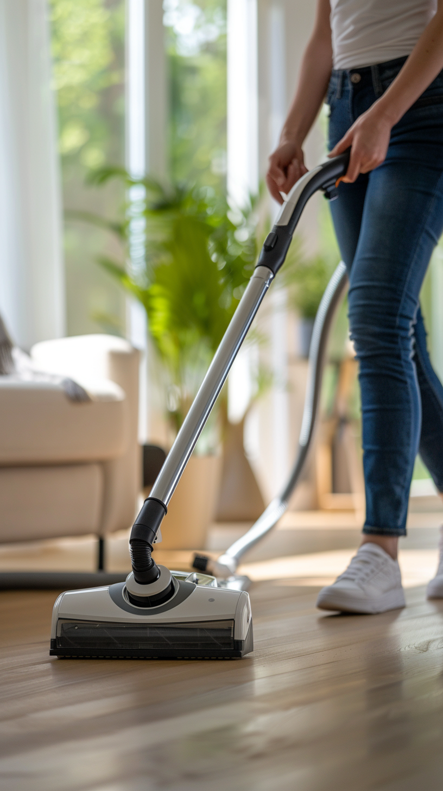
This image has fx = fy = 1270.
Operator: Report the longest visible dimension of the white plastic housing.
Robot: 0.30 m end to end.
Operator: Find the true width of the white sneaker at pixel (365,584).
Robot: The white sneaker at pixel (365,584): about 0.11 m.
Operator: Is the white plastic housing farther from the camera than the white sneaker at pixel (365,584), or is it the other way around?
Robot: The white sneaker, by depth.
